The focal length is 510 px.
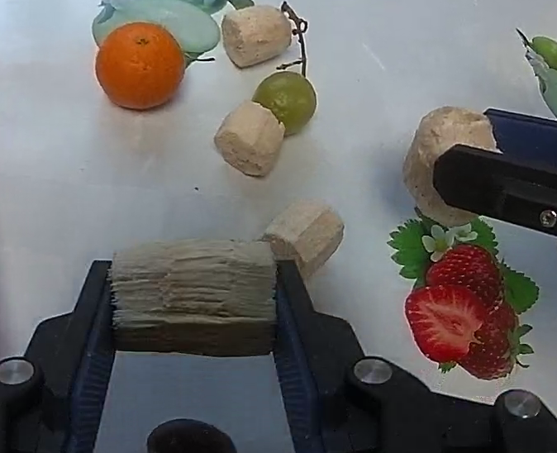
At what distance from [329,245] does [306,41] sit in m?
0.119

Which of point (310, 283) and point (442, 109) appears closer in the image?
point (442, 109)

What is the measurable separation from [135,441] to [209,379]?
33mm

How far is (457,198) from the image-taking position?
153 millimetres

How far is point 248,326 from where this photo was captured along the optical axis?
11.4 centimetres

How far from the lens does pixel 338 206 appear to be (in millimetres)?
211

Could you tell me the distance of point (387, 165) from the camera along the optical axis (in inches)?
8.94

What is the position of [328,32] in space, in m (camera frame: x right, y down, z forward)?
(0.028, -0.100, 0.254)

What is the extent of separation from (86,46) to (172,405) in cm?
15.9

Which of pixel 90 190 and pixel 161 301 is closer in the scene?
pixel 161 301

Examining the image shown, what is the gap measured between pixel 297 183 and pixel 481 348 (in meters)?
0.107

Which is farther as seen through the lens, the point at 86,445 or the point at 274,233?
the point at 274,233

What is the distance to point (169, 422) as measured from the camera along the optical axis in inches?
5.78

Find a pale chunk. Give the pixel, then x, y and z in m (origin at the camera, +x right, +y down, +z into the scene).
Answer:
[192,296], at (-0.019, 0.016, 0.112)

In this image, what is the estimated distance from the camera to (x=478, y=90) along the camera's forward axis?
0.270 m

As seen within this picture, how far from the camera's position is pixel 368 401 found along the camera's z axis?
8.3 cm

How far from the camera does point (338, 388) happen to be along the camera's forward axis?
3.37 inches

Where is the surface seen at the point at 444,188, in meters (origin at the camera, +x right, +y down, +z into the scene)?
(0.053, -0.010, 0.155)
